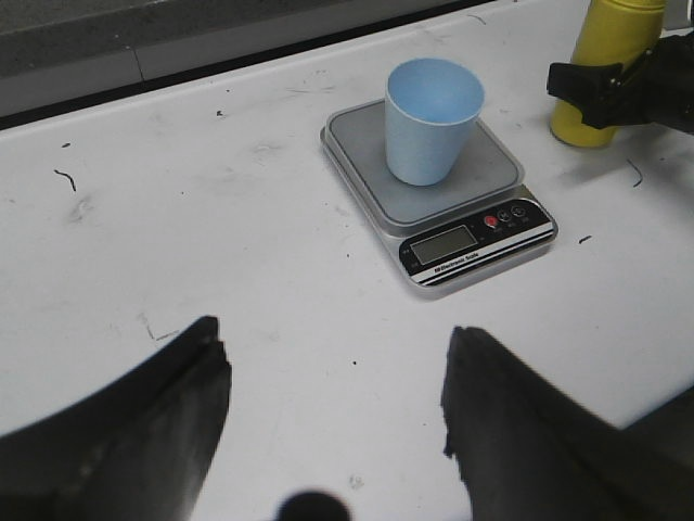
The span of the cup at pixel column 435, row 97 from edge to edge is 6.8 centimetres.
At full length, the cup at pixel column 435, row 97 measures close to 9.9 centimetres.
